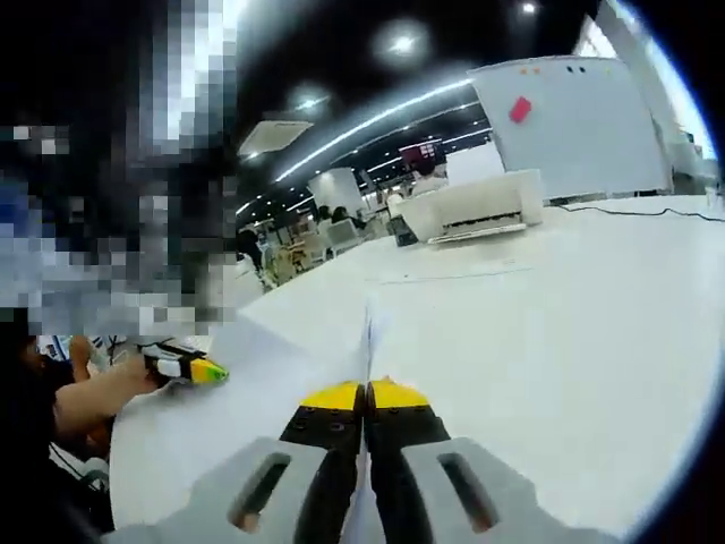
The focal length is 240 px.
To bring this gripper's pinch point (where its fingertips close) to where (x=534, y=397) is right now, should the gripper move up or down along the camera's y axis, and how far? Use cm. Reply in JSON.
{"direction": "down", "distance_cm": 2.8}

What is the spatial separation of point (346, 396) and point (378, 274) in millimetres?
451

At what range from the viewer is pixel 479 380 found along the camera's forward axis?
156 millimetres

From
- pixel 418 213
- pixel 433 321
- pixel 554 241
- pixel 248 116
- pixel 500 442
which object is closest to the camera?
pixel 500 442

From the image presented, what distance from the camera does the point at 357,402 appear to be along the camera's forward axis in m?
0.09

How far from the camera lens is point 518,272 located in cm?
30.4

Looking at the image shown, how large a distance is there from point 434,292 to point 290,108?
10.617 ft

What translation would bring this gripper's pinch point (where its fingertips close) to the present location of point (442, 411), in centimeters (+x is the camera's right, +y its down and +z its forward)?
(4.4, 4.1, 1.4)

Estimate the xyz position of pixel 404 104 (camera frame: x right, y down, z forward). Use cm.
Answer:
(66.7, -274.7, 309.3)

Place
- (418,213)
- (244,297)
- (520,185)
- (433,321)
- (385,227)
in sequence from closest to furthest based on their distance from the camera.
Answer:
1. (433,321)
2. (520,185)
3. (418,213)
4. (244,297)
5. (385,227)

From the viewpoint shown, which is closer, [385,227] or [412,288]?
[412,288]

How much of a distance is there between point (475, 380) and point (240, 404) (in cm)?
23.6

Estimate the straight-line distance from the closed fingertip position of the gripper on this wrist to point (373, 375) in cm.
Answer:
9.0

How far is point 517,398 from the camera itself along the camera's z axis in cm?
12.3

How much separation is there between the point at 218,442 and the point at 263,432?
5.3 cm

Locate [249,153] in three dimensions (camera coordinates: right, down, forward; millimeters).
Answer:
(-1744, -1868, 3021)

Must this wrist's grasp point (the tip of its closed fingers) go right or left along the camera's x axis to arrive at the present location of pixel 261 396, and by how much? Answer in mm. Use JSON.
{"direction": "left", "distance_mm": 122}

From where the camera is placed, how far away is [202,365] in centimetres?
23.6

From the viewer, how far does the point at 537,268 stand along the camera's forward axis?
0.947 feet

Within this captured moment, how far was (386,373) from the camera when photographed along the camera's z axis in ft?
0.68

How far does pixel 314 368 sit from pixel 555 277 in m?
0.33

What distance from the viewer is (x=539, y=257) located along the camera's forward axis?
0.32m

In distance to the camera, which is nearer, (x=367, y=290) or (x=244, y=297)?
(x=367, y=290)

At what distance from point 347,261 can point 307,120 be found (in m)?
3.07

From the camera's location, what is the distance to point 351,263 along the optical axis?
77.5 centimetres

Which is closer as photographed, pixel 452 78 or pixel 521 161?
pixel 521 161

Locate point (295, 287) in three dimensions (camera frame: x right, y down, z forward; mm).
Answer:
(-209, 37, 709)
